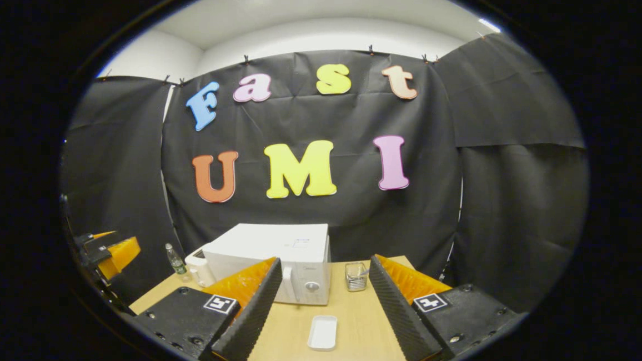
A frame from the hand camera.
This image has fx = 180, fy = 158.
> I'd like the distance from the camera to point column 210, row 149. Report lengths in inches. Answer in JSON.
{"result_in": 34.2}
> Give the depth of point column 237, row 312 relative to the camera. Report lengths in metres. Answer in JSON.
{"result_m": 0.058}
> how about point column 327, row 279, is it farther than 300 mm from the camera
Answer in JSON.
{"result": true}
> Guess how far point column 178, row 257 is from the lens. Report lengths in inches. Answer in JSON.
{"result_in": 20.1}
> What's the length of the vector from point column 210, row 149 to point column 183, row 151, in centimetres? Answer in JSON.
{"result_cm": 23.0}
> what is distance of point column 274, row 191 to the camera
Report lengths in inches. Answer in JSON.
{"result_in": 35.4}
